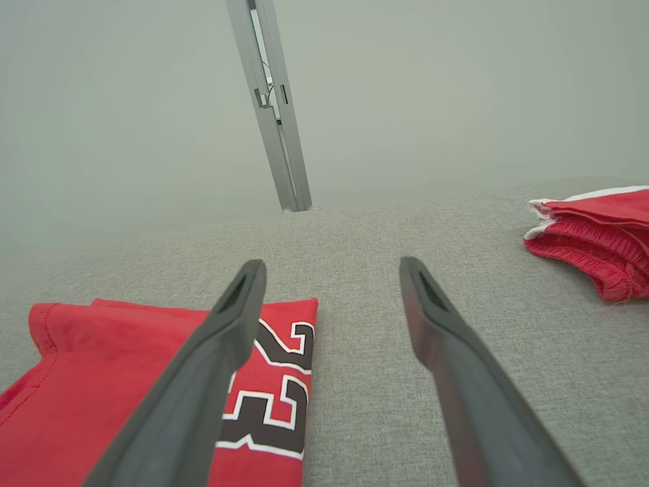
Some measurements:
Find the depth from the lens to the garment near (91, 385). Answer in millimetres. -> 212
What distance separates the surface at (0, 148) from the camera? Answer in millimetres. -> 751
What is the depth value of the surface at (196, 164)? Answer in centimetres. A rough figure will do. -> 74
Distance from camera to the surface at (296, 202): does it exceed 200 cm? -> no
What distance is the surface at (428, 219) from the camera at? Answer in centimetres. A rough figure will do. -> 38
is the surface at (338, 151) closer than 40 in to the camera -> yes
